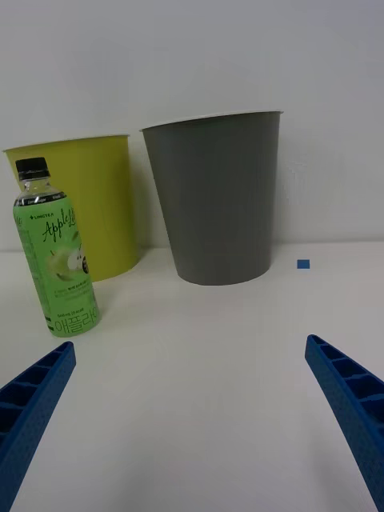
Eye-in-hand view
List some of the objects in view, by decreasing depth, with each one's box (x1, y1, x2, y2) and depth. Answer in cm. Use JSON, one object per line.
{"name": "small blue square", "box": [297, 259, 310, 270], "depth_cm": 50.5}
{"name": "yellow bin", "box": [5, 135, 138, 281], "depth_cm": 47.9}
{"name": "gray bin", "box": [142, 111, 281, 285], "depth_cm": 39.9}
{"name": "green plastic bottle", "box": [14, 158, 100, 338], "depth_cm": 33.0}

